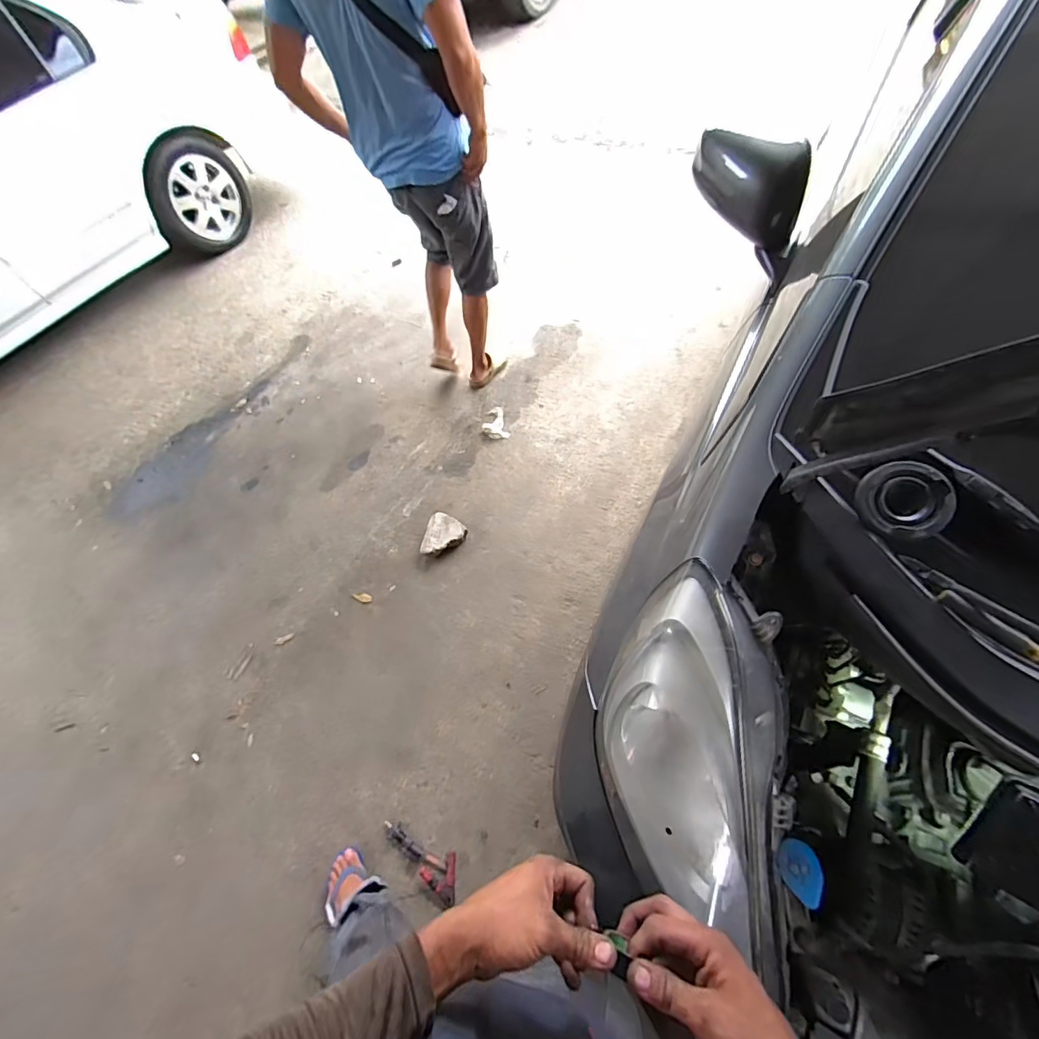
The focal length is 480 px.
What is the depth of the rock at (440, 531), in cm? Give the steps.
Endpoints: (423, 534), (467, 534)
Actual size ≈ 15.7 cm
Size in the image = 467 − 423 = 44 px
Distance = focal length × actual size ÷ size in the image = 480 × 15.7 ÷ 44 = 171.3 cm
